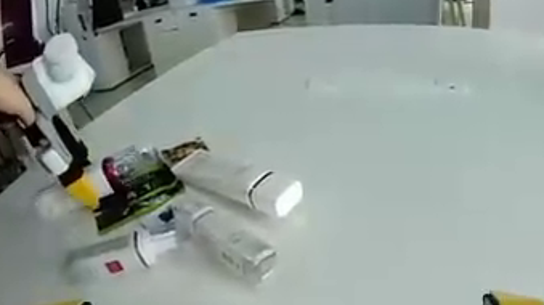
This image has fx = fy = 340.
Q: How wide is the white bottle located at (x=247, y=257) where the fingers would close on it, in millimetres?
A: Around 35 mm
